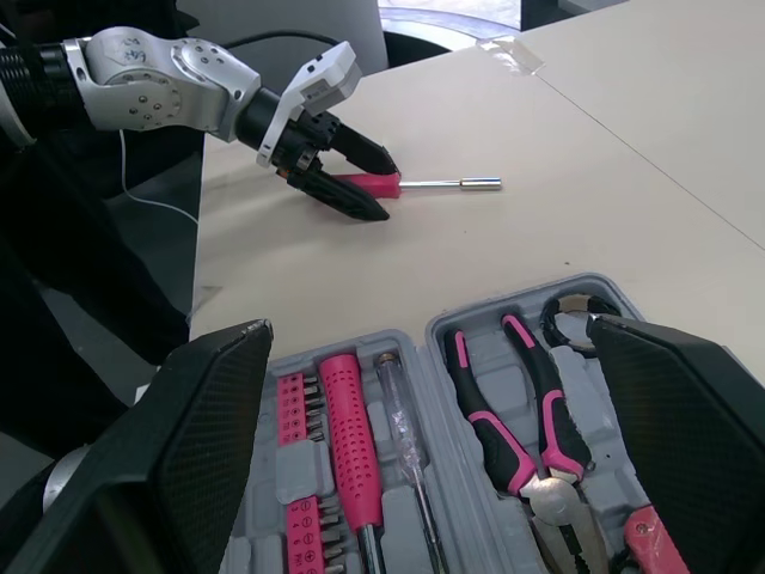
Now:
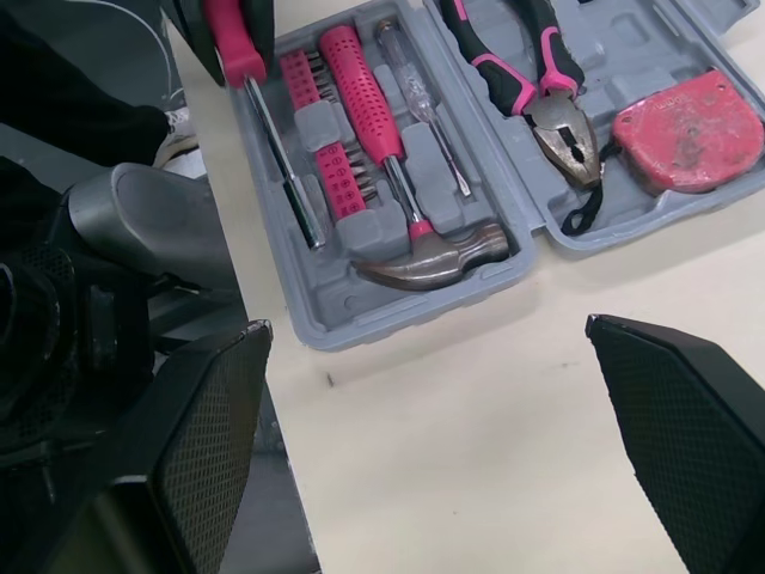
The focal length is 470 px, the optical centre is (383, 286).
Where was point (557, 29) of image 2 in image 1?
[561, 392]
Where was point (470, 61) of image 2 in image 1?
[466, 416]
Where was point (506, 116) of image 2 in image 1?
[500, 495]
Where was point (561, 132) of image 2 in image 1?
[563, 530]
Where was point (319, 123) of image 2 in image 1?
[297, 471]
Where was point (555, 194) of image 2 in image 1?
out of view
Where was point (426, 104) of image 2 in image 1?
[413, 465]
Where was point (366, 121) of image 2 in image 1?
[347, 474]
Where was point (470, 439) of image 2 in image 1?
out of view
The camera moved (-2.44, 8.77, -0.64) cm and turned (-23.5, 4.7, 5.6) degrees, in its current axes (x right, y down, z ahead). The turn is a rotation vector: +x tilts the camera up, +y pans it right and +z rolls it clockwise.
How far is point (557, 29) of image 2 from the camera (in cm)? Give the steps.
Same point in image 1: (561, 392)
Lens distortion: small
Without the rotation = (561, 392) rotated by (23.5, -4.7, -5.6) degrees = (518, 181)
Shift in y = 181 - 29 = 152 px
Pixels from centre = 181 - 286 = -105 px
Depth = (focal length · move down - pixels from centre · move ahead) / shift = (470 · 8.77 - (-105) · (-0.64)) / 152 = (4121.9 - 67.2) / 152 = 4054.7 / 152 = 26.7 cm
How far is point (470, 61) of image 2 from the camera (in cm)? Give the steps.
Same point in image 1: (466, 416)
Lens distortion: small
Without the rotation = (466, 416) rotated by (23.5, -4.7, -5.6) degrees = (427, 213)
Shift in y = 213 - 61 = 152 px
Pixels from centre = 213 - 286 = -73 px
Depth = (focal length · move down - pixels from centre · move ahead) / shift = (470 · 8.77 - (-73) · (-0.64)) / 152 = (4121.9 - 46.72) / 152 = 4075.18 / 152 = 26.8 cm
